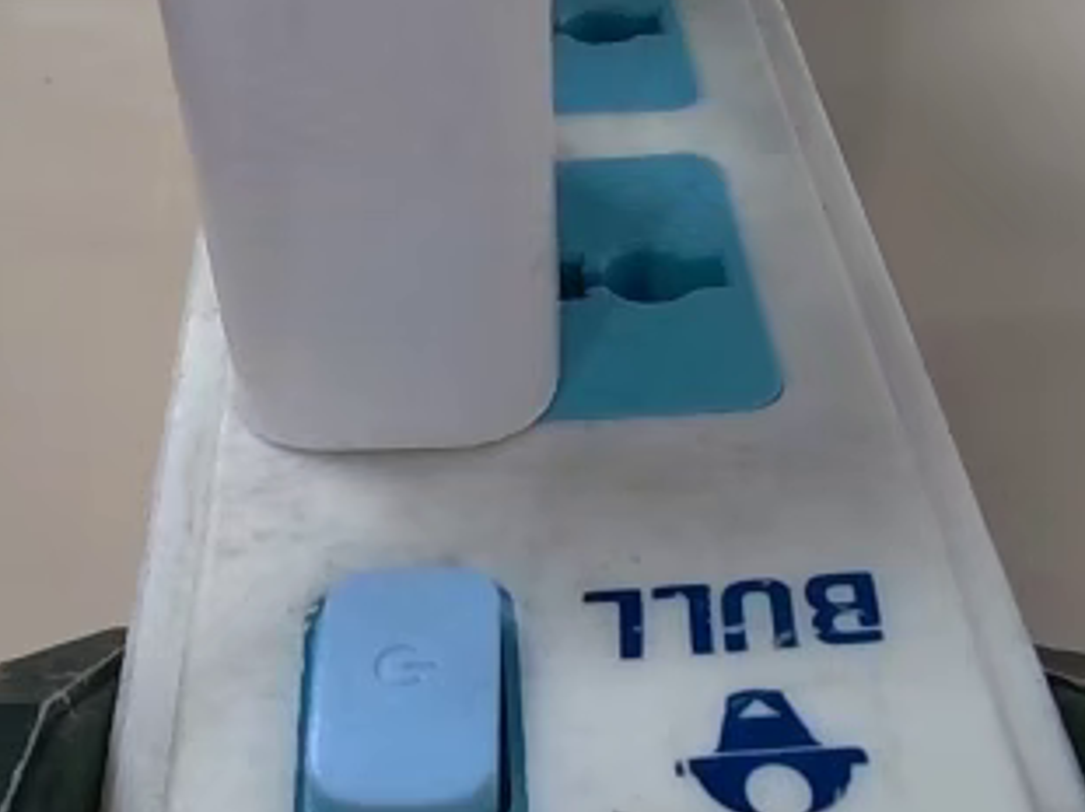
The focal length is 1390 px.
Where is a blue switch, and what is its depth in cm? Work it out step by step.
Position in the image: (414, 652)
Edges: (306, 715), (512, 715)
Span in pixels = 512 - 306 = 206 px
True span ~ 1.1 cm
Depth = focal length * true span / span in pixels = 1390 * 1.1 / 206 = 7.4 cm
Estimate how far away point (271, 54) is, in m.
0.074
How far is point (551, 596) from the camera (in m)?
0.082
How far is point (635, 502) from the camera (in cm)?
8.6
